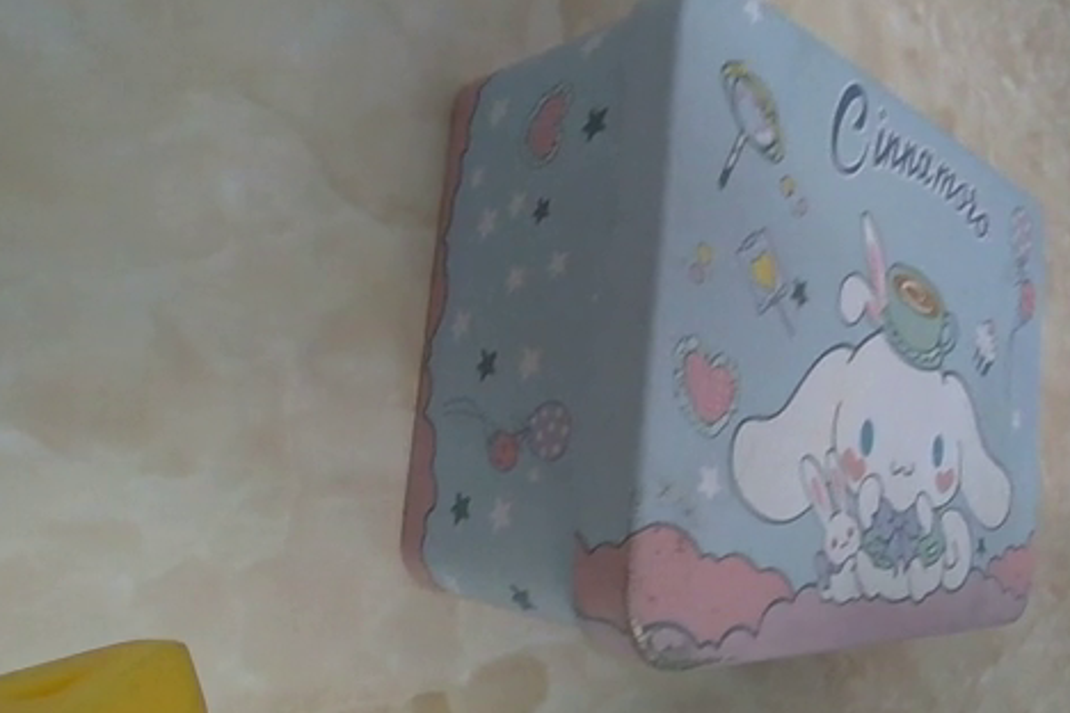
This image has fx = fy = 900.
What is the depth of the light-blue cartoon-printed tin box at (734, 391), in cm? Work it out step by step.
Actual size ≈ 12.6 cm
Edges: (706, 661), (774, 11)
Size in the image = √((774 - 706)² + (661 - 11)²) = 654 px
Depth = focal length · actual size / size in the image = 900 · 12.6 / 654 = 17.3 cm
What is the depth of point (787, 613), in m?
0.179
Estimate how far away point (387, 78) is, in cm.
20.2
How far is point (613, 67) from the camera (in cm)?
17.4
